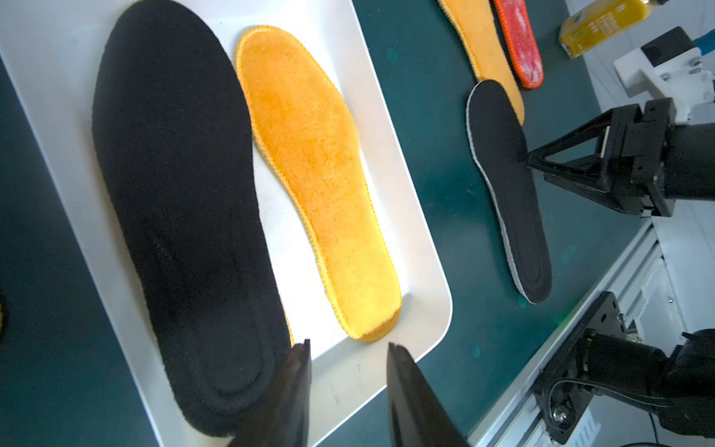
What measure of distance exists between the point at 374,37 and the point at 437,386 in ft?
0.986

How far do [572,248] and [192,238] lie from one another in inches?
16.91

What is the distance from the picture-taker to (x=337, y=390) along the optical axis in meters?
0.183

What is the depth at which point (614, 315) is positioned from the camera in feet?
1.212

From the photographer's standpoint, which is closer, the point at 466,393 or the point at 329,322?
the point at 329,322

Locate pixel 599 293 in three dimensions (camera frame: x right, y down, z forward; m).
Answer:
(0.333, 0.090, 0.371)

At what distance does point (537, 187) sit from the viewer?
0.329 metres

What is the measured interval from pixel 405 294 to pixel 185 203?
0.572 ft

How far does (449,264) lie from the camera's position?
0.255 metres

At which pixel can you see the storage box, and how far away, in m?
(402,228), 0.214 m

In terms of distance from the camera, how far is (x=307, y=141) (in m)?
0.187

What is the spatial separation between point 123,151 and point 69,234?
0.053 m

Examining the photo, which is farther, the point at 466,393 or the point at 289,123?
the point at 466,393

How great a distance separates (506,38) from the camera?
1.054ft

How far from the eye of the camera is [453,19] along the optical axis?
0.279 meters

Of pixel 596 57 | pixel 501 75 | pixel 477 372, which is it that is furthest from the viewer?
pixel 596 57

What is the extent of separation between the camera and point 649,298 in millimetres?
432

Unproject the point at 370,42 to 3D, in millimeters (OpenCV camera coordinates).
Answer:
(12, -154, 233)
